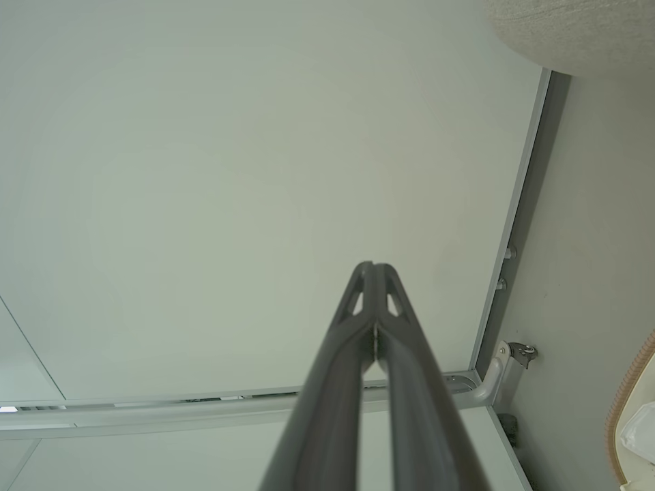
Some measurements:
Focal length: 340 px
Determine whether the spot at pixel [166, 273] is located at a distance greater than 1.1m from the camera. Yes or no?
no
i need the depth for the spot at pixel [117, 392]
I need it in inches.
36.7in
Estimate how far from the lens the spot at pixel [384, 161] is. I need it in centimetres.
68.2cm
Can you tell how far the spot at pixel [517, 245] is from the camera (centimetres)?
82.8cm
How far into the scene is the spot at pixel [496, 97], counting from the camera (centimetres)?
62.4cm
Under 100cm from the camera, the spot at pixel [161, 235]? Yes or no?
yes
